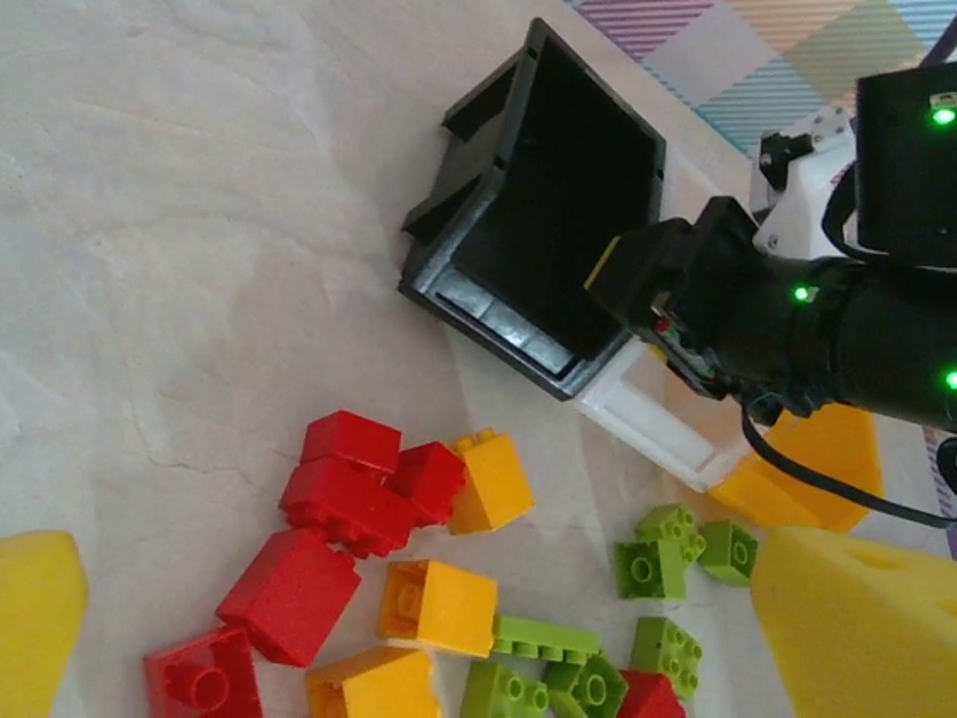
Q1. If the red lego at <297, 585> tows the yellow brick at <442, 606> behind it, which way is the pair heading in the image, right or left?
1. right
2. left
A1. 2. left

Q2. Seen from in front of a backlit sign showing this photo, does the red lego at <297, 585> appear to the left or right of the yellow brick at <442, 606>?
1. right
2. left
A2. 2. left

